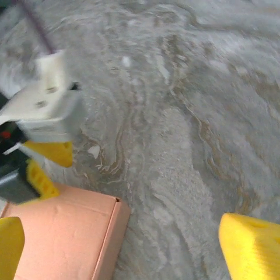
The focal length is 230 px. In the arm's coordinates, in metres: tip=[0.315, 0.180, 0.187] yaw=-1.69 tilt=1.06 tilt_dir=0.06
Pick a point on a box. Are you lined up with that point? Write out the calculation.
Box: at (72, 234)
Where the gripper would land, going straight down: (175, 264)
Gap right in the picture ≈ -0.097 m
Gap up in the picture ≈ 0.029 m
Picture right, in the arm's axes = (cos(yaw), sin(yaw)) = (cos(-1.69), sin(-1.69)) = (-0.119, -0.993)
Picture up, in the arm's axes = (-sin(yaw), cos(yaw)) = (0.993, -0.119)
Move = gap right · picture right + gap up · picture up = -0.097 · (-0.119, -0.993) + 0.029 · (0.993, -0.119) = (0.040, 0.093) m
New position = tip + move = (0.315, 0.180) + (0.040, 0.093) = (0.355, 0.273) m
Length of the move = √(0.040² + 0.093²) = 0.101 m
Lined up (within 0.02 m)? 0.101 ≥ 0.02, so no
